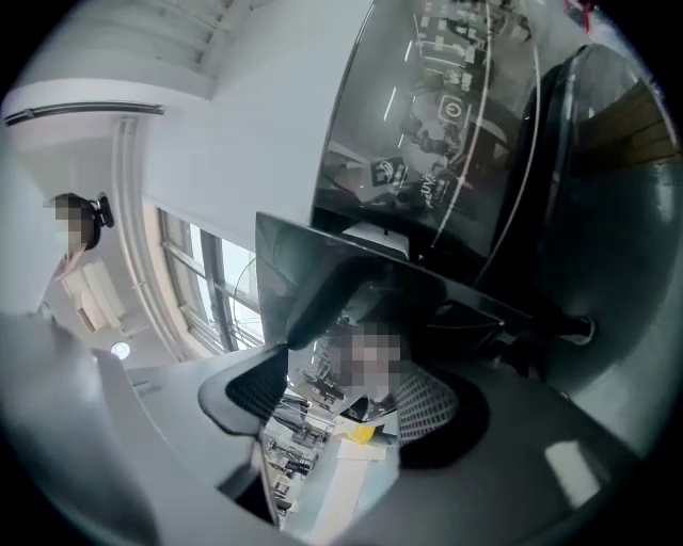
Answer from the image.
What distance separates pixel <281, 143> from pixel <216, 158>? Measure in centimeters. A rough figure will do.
around 67 centimeters
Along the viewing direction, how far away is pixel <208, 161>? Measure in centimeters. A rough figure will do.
around 99 centimeters
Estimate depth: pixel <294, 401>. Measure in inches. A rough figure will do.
around 92 inches
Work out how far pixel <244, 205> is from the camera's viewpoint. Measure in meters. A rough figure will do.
around 1.04 meters
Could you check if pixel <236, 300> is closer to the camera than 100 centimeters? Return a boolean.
false
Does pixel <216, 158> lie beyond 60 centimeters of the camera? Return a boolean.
true
